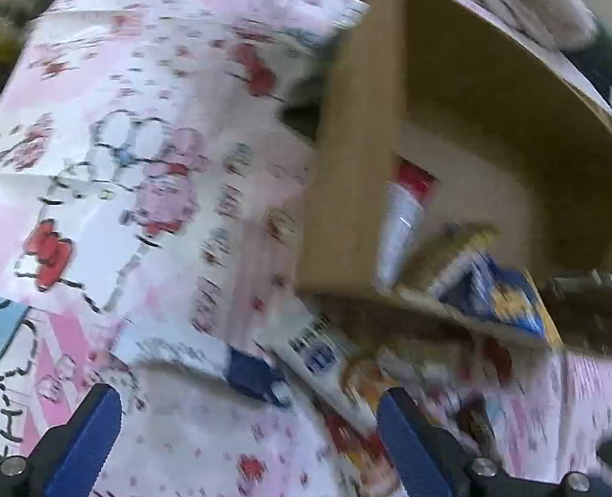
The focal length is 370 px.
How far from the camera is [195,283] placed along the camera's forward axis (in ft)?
0.640

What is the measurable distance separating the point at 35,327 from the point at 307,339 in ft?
0.483

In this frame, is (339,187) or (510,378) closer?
(339,187)

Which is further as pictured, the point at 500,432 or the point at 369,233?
the point at 500,432

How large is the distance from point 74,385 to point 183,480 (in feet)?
0.244

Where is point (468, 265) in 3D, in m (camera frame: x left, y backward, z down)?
(-0.112, -0.237, 0.009)

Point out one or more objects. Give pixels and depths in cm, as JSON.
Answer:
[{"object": "red-topped packet", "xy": [405, 206], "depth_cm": 24.2}, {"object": "white-and-navy packet", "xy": [210, 360], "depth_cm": 16.4}, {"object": "blue-and-yellow bag", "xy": [502, 296], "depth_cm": 24.3}, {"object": "pink cartoon-print cloth", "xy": [138, 194], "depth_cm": 20.6}, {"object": "cardboard box", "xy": [342, 158], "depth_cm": 19.1}]

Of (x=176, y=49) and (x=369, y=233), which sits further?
(x=176, y=49)

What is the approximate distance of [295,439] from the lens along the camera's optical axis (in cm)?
18.3

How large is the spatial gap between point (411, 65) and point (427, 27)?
0.041 meters

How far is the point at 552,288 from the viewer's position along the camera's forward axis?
26.8 cm

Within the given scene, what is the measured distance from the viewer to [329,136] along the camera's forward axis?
224 mm

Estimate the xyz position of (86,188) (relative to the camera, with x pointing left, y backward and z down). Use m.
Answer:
(0.130, -0.194, -0.040)

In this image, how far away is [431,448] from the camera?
78 mm

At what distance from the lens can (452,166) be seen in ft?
0.912

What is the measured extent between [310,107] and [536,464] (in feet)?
1.154

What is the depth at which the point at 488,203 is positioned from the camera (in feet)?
0.939

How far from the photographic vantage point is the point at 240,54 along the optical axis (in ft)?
0.926
